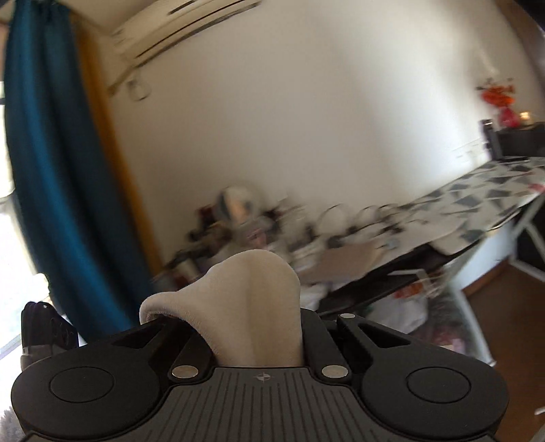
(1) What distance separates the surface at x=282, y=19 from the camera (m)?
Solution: 1.025 m
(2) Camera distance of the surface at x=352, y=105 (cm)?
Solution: 112.5 cm
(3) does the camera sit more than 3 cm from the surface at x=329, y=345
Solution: yes
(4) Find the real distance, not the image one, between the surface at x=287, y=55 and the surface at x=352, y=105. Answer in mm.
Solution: 431 mm
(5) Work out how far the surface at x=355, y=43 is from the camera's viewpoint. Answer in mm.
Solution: 1037 mm
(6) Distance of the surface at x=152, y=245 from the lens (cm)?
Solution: 122.9 cm
